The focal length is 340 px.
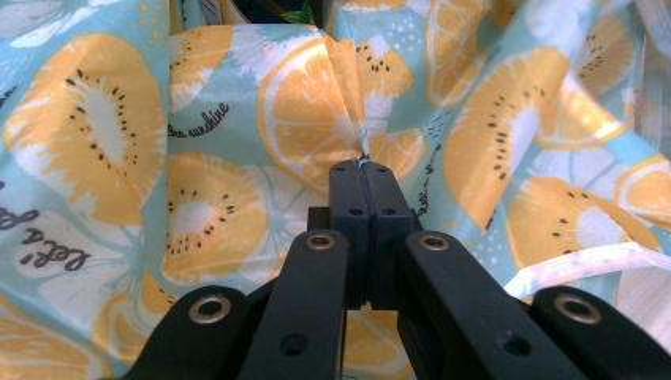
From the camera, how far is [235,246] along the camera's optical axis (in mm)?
126

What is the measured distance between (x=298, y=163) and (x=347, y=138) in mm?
22

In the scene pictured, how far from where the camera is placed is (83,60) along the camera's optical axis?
0.106m

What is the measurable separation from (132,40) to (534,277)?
147 millimetres

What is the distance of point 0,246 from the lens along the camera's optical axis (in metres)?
0.075

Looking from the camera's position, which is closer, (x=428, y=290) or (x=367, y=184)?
(x=428, y=290)

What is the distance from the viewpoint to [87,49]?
107 millimetres

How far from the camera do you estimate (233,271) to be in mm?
119

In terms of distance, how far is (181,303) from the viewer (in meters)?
0.062

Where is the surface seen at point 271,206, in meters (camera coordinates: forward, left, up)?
(0.137, 0.026, -0.007)

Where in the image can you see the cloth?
[348,119]

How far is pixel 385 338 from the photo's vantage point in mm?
101

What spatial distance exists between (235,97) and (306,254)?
8.9cm

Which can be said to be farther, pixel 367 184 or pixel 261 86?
pixel 261 86

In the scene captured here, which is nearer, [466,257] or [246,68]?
[466,257]

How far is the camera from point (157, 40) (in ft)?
0.418

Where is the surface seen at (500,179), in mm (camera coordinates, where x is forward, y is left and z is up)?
(113, -55, 3)

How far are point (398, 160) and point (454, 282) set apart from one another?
74 millimetres
